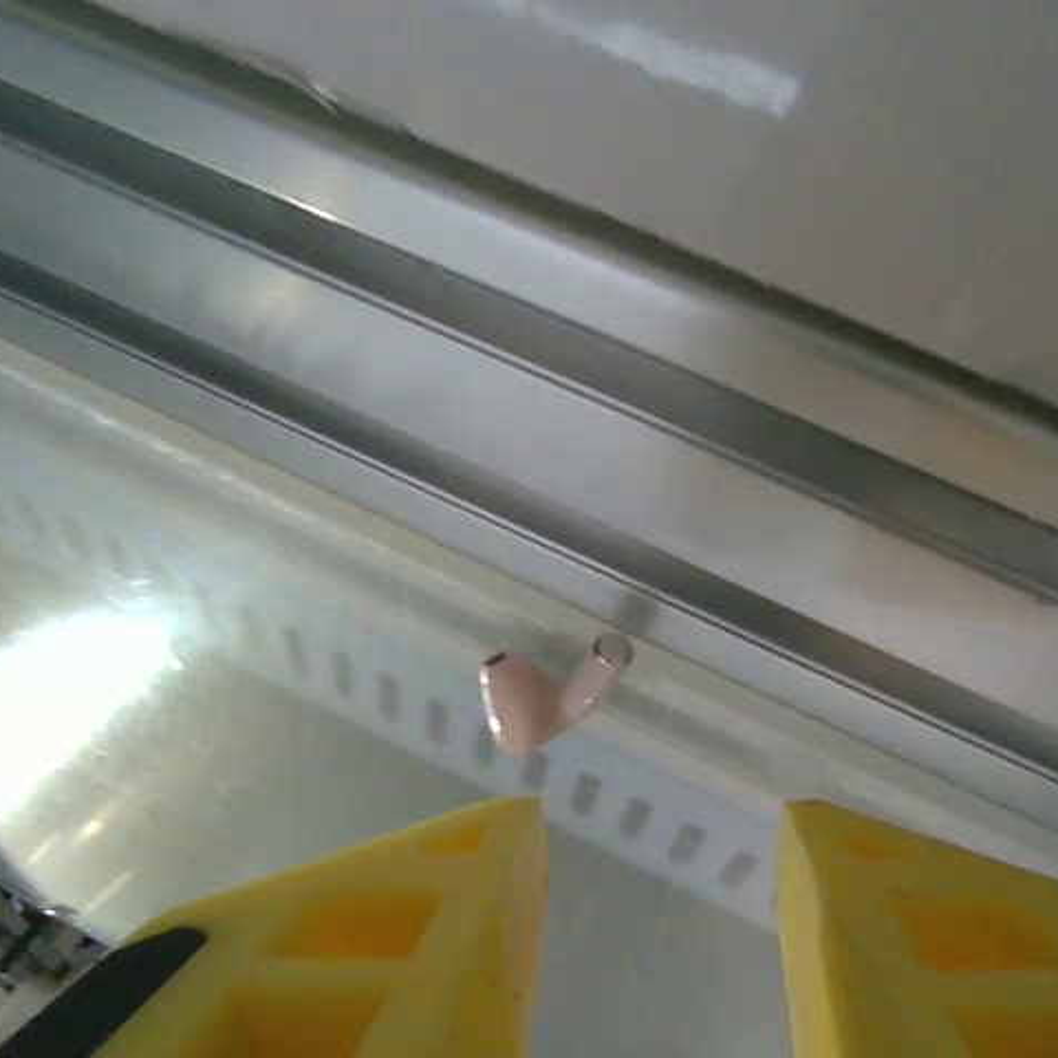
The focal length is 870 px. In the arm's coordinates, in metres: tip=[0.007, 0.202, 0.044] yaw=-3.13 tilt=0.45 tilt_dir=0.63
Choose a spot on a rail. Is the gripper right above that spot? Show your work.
Rail: at (988, 653)
Spot straight below the gripper: (762, 603)
Gap right in the image ≈ 0.030 m
Gap up in the image ≈ 0.005 m (measured in the arm's xy plane; from this camera angle, the point appears below the landing spot)
Image right, in the arm's axes = (cos(yaw), sin(yaw)) = (cos(-3.13), sin(-3.13)) = (-1.000, -0.012)
Image up, in the arm's axes = (-sin(yaw), cos(yaw)) = (0.012, -1.000)
Move = gap right * image right + gap up * image up = 0.030 * (-1.000, -0.012) + 0.005 * (0.012, -1.000) = (-0.030, -0.005) m
Goal = tip + move = (0.007, 0.202) + (-0.030, -0.005) = (-0.023, 0.197) m
Distance to move = sqrt((-0.030)^2 + (-0.005)^2) = 0.030 m
Lined up (within 0.02 m)? 0.030 >= 0.02, so no
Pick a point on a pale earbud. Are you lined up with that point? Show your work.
Pale earbud: at (541, 686)
Spot straight below the gripper: (762, 603)
Gap right in the image ≈ -0.032 m
Gap up in the image ≈ -0.024 m
Image right, in the arm's axes = (cos(yaw), sin(yaw)) = (cos(-3.13), sin(-3.13)) = (-1.000, -0.012)
Image up, in the arm's axes = (-sin(yaw), cos(yaw)) = (0.012, -1.000)
Move = gap right * image right + gap up * image up = -0.032 * (-1.000, -0.012) + (-0.024) * (0.012, -1.000) = (0.032, 0.024) m
Goal = tip + move = (0.007, 0.202) + (0.032, 0.024) = (0.039, 0.226) m
Distance to move = sqrt(0.032^2 + 0.024^2) = 0.040 m
Lined up (within 0.02 m)? 0.040 >= 0.02, so no
